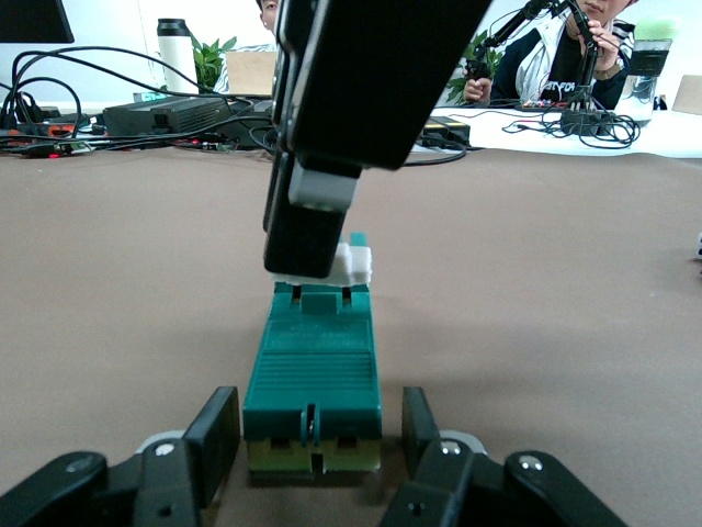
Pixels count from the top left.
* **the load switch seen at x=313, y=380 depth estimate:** 14.1 cm.
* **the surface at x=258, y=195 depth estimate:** 42.5 cm.
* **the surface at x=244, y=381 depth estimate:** 18.4 cm.
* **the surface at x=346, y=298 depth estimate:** 18.5 cm.
